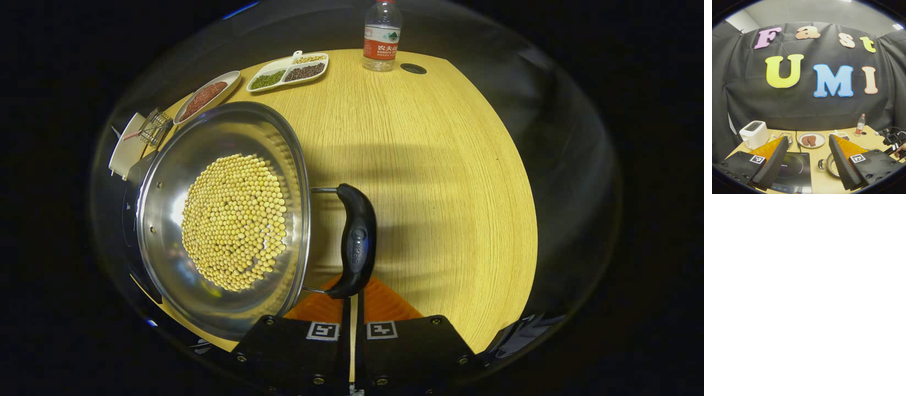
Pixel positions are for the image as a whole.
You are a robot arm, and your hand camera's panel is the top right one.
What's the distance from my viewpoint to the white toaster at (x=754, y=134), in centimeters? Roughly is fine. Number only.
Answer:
42
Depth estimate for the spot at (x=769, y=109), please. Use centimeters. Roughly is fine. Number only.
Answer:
72
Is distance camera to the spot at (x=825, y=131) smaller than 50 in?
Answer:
Yes
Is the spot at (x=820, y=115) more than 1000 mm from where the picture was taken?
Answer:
No
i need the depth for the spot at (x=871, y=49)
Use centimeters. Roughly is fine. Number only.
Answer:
70
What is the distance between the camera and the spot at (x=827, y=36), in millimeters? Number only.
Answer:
652
